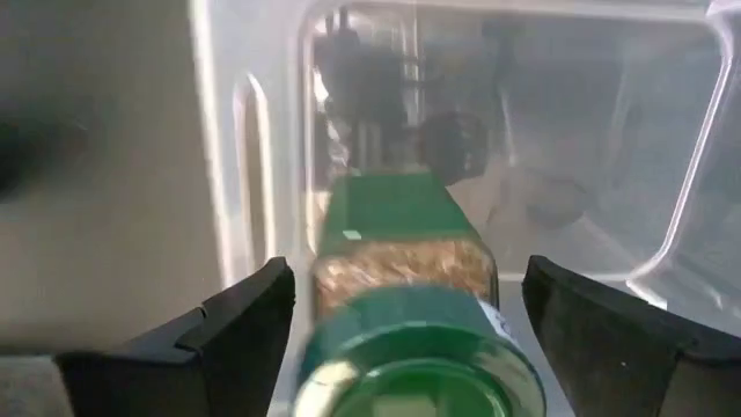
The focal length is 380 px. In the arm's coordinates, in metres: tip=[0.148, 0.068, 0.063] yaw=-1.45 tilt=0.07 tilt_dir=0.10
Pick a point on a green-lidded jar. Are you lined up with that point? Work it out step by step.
Green-lidded jar: at (412, 353)
Spot straight below the gripper: (408, 279)
Offset right in the picture ~ -0.003 m
Offset up in the picture ~ 0.009 m, ignoring height (the point only appears below the landing spot because of the viewpoint)
Picture right, in the arm's axes = (cos(yaw), sin(yaw)) = (cos(-1.45), sin(-1.45)) = (0.121, -0.993)
Picture up, in the arm's axes = (-sin(yaw), cos(yaw)) = (0.993, 0.121)
Move = offset right * picture right + offset up * picture up = -0.003 * (0.121, -0.993) + 0.009 * (0.993, 0.121) = (0.009, 0.004) m
New position = tip + move = (0.148, 0.068) + (0.009, 0.004) = (0.157, 0.072) m
Distance to move = sqrt(0.009**2 + 0.004**2) = 0.010 m
Lined up (within 0.02 m)? 0.010 < 0.02, so yes
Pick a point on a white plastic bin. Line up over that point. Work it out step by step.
White plastic bin: at (587, 85)
Spot straight below the gripper: (408, 279)
Offset right in the picture ~ 0.081 m
Offset up in the picture ~ 0.058 m
Picture right, in the arm's axes = (cos(yaw), sin(yaw)) = (cos(-1.45), sin(-1.45)) = (0.121, -0.993)
Picture up, in the arm's axes = (-sin(yaw), cos(yaw)) = (0.993, 0.121)
Move = offset right * picture right + offset up * picture up = 0.081 * (0.121, -0.993) + 0.058 * (0.993, 0.121) = (0.067, -0.073) m
New position = tip + move = (0.148, 0.068) + (0.067, -0.073) = (0.215, -0.005) m
Distance to move = sqrt(0.067**2 + (-0.073)**2) = 0.099 m
Lined up already (within 0.02 m)? 0.099 >= 0.02, so no
